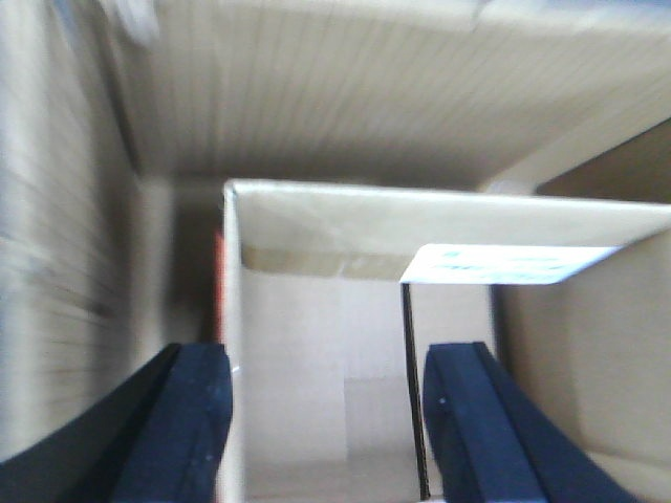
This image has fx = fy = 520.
[request] Pixel (x=179, y=298) is it farther from camera than pixel (x=482, y=361)? Yes or no?
[reply] yes
[request] camera to pixel (x=315, y=459) distance pls
[reply] The depth is 11.8 inches.
[request] How far does the open carton at (x=336, y=347) lie from the point of view of this shot?
[reply] 12.4 inches or so.
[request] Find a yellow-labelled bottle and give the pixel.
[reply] No yellow-labelled bottle in view, so I can't say.
[request] how far away is the white label at (x=503, y=265) from the camera in this shot
[reply] The camera is 10.7 inches from the white label at (x=503, y=265).
